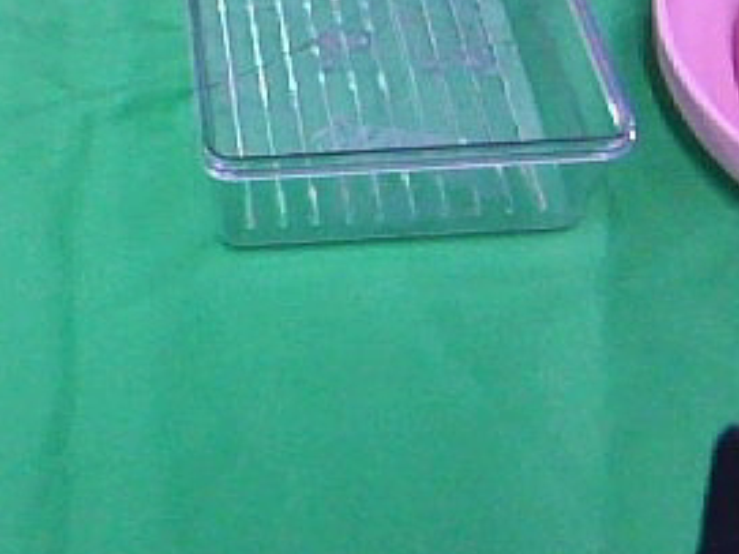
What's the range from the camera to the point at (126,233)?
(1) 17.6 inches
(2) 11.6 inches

1

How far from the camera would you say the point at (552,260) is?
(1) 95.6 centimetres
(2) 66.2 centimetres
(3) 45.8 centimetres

3

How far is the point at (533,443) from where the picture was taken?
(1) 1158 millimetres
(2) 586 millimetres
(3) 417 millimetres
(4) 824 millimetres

3

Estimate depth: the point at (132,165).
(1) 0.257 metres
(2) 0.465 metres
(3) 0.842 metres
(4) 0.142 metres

2

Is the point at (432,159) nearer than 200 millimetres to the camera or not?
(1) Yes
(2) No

2

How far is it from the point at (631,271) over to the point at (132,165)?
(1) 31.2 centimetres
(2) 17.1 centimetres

2

